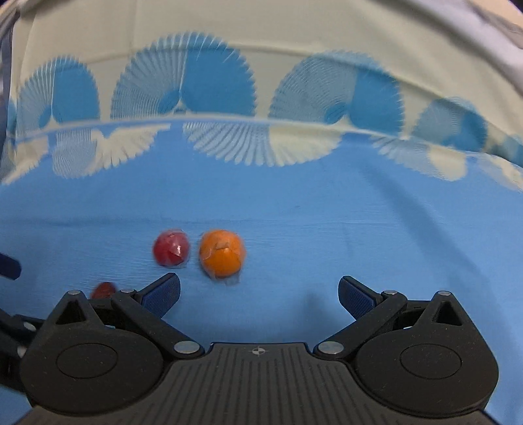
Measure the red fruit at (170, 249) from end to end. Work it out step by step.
Actual size ≈ 3.0 cm
Endpoints: (168, 230), (173, 266)
Size in pixels = √((173 − 168)² + (266 − 230)²) = 36 px
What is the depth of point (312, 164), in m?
0.316
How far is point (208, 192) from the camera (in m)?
0.267
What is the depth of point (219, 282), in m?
0.183
